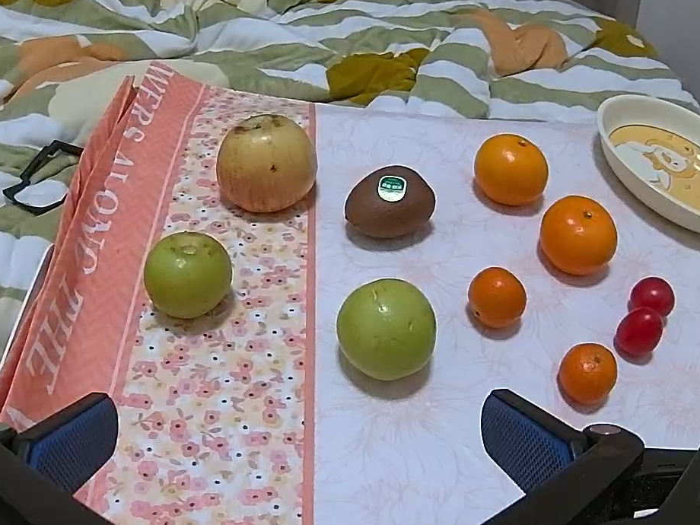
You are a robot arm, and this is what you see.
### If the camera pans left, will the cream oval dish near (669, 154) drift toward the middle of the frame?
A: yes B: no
B: no

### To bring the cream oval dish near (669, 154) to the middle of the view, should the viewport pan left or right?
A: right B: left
A: right

